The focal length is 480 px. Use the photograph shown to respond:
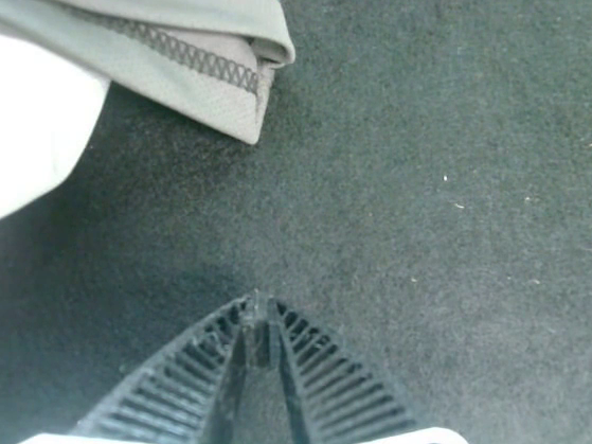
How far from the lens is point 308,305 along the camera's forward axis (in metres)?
0.136

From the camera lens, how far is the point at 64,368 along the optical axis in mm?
132

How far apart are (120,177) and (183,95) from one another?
30mm

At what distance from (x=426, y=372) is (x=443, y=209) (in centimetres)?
4.7

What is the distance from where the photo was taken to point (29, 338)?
0.133m

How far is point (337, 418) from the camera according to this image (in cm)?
8.6

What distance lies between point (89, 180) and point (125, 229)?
18 millimetres

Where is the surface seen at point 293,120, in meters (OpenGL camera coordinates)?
(-0.001, 0.031, -0.144)

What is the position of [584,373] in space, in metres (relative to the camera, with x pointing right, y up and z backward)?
(0.082, -0.043, -0.134)

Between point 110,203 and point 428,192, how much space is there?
9.3 centimetres

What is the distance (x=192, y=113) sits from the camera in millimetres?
137

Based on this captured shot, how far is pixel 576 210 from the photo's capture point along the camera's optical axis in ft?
0.464

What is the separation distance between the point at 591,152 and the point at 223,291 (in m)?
0.117

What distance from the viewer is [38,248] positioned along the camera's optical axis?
0.137 metres

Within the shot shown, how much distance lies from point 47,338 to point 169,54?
0.085 metres

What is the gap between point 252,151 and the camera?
143 millimetres

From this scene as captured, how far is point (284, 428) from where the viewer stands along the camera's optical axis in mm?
131

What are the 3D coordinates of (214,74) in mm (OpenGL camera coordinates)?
(-23, 41, -135)
